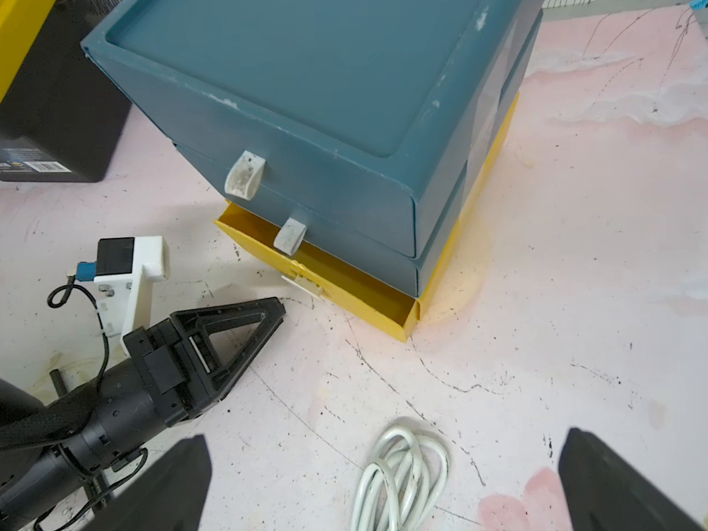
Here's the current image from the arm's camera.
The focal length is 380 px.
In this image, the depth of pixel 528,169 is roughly 37 cm.
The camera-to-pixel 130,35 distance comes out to 19 cm.
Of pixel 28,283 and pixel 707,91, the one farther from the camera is pixel 28,283.
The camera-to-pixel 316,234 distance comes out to 26 cm.
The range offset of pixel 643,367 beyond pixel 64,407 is 4 cm.
